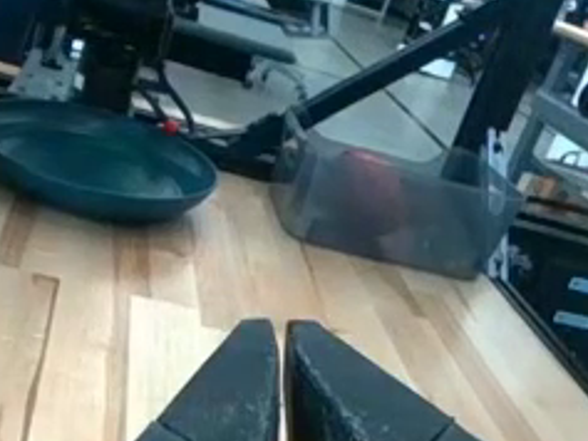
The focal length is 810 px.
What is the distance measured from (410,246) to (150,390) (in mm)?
337

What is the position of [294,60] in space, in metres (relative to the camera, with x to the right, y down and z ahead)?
(-0.004, -0.234, 1.180)

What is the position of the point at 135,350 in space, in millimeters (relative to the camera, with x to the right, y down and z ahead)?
(-88, 71, 432)

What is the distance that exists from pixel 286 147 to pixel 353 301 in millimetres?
184

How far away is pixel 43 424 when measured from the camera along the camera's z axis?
349 millimetres

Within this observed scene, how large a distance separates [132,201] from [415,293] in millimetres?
235

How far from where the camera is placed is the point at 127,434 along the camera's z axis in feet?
1.193

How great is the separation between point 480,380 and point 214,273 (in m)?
0.190

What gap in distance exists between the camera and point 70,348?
0.410m

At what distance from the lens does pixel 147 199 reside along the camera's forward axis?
57.0 centimetres

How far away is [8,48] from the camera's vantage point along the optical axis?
1113 mm

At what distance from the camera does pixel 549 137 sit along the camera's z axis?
159.74 inches

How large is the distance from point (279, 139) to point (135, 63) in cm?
16.0

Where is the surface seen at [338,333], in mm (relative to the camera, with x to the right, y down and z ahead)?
(27, 75, 541)

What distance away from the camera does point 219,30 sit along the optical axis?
1160mm

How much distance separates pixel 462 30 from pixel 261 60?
454mm

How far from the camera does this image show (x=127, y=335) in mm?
443

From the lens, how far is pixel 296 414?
91mm
